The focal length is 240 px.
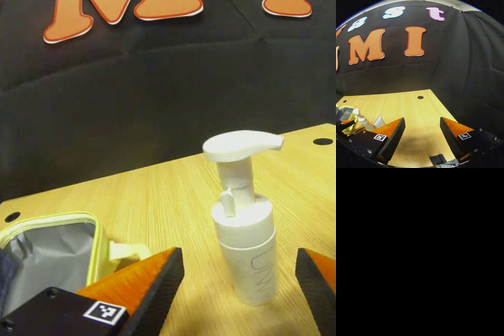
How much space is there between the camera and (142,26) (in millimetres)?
463

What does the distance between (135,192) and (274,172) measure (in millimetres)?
304

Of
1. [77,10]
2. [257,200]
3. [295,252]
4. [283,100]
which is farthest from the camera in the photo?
[283,100]

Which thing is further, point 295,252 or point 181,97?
point 181,97

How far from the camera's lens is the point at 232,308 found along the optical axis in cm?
19.6

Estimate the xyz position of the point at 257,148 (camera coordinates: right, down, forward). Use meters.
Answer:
(0.047, -0.011, 0.117)

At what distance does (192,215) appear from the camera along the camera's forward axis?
0.387 meters

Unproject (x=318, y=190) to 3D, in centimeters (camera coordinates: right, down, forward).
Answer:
(25.2, 4.7, 34.1)

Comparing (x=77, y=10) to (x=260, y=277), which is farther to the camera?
(x=77, y=10)

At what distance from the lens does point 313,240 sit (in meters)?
0.244

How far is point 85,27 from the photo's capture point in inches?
17.59

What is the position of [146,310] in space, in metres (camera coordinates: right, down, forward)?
(-0.014, 0.067, 0.084)

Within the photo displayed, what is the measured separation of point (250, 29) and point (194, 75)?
20.5 cm

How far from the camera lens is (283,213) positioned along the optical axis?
316 millimetres

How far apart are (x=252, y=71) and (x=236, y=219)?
544 millimetres

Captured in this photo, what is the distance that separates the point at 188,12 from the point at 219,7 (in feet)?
0.267

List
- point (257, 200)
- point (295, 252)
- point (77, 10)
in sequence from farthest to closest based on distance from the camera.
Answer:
point (77, 10) > point (295, 252) > point (257, 200)

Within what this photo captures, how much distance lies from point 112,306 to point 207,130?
585 millimetres

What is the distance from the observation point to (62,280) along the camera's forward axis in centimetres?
29.3

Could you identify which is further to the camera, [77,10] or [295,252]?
[77,10]

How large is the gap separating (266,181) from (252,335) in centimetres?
32.9

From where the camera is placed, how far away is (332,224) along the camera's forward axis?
255 millimetres

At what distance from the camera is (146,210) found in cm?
44.5
